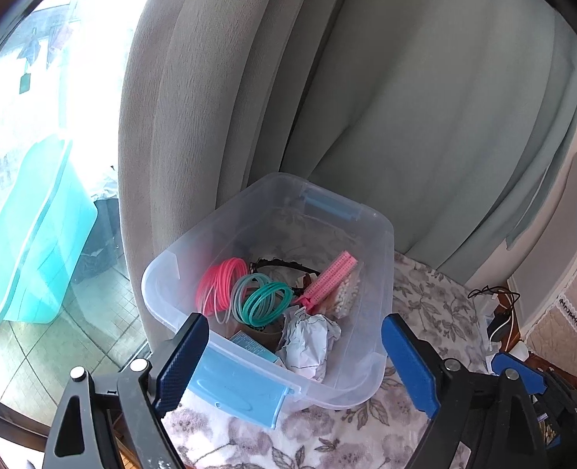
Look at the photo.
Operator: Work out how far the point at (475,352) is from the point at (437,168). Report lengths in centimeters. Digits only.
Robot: 40.4
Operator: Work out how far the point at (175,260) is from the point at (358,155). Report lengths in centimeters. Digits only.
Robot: 43.5
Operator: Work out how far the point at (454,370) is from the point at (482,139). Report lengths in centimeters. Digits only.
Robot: 54.7
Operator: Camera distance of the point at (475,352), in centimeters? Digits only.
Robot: 32.1
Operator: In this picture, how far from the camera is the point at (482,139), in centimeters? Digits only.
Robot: 36.6
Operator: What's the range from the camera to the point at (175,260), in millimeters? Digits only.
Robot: 216
